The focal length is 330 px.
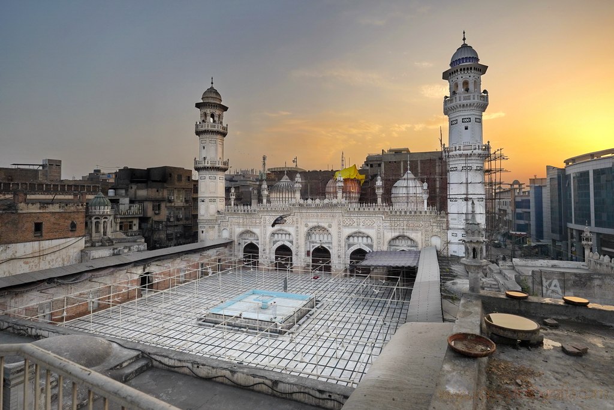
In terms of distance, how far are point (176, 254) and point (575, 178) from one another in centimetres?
4578

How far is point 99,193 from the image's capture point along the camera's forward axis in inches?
1201

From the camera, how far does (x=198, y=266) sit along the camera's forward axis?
29047 millimetres

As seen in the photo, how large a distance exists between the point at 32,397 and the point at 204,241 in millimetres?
28669

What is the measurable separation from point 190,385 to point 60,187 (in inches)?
1343

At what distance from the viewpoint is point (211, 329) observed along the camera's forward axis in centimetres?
1662

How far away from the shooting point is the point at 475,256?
1256 centimetres

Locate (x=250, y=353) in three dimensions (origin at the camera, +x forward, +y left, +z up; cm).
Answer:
(1384, 239, -630)

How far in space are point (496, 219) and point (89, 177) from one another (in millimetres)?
62504

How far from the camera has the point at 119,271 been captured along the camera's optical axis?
2167 cm

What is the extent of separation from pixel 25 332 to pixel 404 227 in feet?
77.2

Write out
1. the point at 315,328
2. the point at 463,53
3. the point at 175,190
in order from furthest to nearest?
the point at 175,190 → the point at 463,53 → the point at 315,328

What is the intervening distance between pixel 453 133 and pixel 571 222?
89.2 ft

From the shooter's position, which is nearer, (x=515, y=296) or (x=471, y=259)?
(x=515, y=296)

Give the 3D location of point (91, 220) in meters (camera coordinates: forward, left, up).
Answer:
(29.50, 19.55, -1.41)

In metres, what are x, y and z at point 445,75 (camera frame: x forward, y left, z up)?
(26.05, -11.07, 10.37)

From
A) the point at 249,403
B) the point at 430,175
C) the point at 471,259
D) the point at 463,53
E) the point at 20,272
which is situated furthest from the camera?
the point at 430,175

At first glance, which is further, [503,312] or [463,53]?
[463,53]

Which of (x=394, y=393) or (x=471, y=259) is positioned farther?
(x=471, y=259)

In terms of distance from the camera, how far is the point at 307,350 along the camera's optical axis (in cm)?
1403

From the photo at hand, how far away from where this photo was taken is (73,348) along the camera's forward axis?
5.80m

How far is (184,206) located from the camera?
4366cm

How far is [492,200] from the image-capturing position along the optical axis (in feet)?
94.7
